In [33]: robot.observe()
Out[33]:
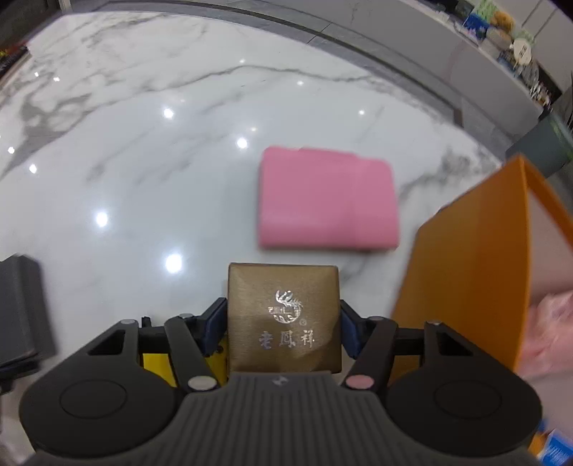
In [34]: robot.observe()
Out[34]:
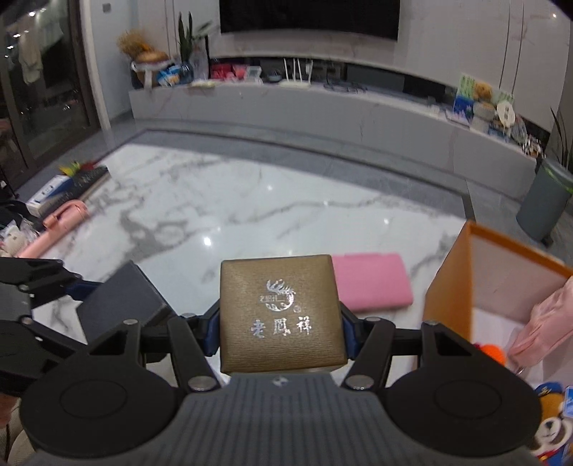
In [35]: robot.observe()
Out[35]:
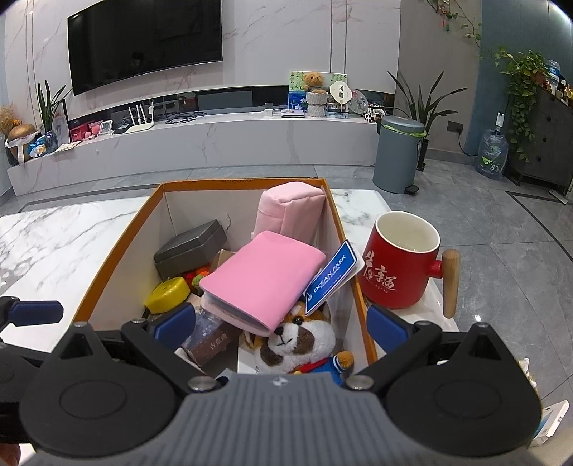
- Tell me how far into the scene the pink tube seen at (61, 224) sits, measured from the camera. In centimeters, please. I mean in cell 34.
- About 37.1 cm.
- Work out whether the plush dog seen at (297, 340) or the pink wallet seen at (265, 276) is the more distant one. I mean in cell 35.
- The pink wallet sits farther back.
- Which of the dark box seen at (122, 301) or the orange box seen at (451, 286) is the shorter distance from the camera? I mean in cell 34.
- Should be the dark box.
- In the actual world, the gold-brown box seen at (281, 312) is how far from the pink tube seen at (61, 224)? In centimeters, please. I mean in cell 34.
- Around 49.0 cm.
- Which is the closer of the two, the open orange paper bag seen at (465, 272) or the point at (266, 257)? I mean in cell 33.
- Should be the open orange paper bag seen at (465, 272).
